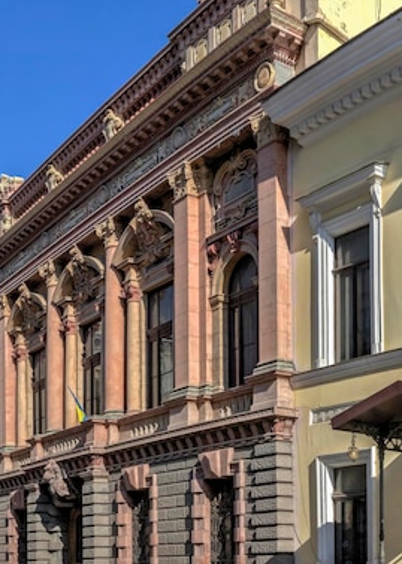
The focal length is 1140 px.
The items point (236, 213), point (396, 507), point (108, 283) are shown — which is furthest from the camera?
point (108, 283)

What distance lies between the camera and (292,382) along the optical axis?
23.5 metres

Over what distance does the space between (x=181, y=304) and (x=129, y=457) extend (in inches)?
187

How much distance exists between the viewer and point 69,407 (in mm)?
34457

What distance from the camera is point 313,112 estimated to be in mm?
23198

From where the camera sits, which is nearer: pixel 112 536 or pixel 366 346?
pixel 366 346

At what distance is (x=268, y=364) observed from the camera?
23663 millimetres

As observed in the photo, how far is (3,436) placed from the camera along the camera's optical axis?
39001 millimetres

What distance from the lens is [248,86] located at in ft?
82.2

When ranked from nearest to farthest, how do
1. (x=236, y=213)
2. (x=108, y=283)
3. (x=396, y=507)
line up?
(x=396, y=507)
(x=236, y=213)
(x=108, y=283)

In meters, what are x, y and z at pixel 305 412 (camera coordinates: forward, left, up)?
(23.05, -2.10, -2.61)

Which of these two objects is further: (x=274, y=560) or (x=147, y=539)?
(x=147, y=539)

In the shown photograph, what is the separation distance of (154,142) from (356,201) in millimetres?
8195

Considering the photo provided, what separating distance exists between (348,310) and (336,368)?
1213 mm

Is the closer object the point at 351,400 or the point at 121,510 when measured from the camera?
the point at 351,400

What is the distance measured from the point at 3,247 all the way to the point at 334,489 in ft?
66.0

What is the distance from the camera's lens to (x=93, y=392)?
3338cm

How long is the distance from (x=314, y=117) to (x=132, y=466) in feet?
35.2

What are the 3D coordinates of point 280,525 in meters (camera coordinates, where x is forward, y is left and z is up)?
(22.87, -1.57, -4.84)

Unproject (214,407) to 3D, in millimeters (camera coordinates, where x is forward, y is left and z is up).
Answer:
(25938, -302, -2841)

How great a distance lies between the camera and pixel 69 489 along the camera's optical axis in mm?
32511

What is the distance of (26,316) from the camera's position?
38.5 m

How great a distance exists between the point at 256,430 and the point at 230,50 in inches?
327
